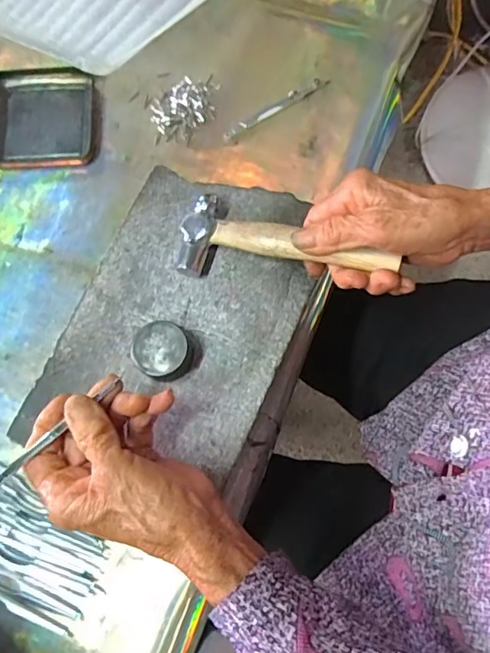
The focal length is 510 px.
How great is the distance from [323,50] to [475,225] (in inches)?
11.90

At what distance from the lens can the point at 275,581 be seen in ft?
0.845

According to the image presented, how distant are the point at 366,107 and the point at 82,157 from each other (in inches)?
10.54

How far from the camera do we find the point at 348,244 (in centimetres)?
31.9

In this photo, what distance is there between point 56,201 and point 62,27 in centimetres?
16.7

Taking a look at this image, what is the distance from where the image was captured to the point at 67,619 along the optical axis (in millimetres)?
366

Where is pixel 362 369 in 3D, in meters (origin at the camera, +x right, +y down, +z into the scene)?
(0.121, 0.044, 0.516)

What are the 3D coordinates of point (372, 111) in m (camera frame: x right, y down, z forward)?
(0.118, -0.199, 0.478)

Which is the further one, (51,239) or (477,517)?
(51,239)

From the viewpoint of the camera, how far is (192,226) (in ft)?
1.205

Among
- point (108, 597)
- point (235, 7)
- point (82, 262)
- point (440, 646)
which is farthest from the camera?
point (235, 7)

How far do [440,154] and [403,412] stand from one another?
32.56 inches

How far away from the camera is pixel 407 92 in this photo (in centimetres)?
121.0

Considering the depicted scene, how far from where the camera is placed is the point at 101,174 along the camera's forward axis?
1.585 ft

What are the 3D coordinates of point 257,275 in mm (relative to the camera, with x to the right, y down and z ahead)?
(9, -37, 372)

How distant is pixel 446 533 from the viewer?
11.55 inches

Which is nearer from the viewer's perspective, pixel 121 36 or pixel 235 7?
pixel 121 36

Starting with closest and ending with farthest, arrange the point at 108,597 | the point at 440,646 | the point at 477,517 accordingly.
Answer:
the point at 477,517, the point at 440,646, the point at 108,597

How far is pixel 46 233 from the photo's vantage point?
471 mm

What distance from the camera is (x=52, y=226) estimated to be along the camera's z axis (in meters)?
0.473

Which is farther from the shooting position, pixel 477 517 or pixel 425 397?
pixel 425 397

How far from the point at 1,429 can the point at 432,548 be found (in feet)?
1.105

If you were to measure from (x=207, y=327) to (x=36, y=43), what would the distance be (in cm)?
33.2
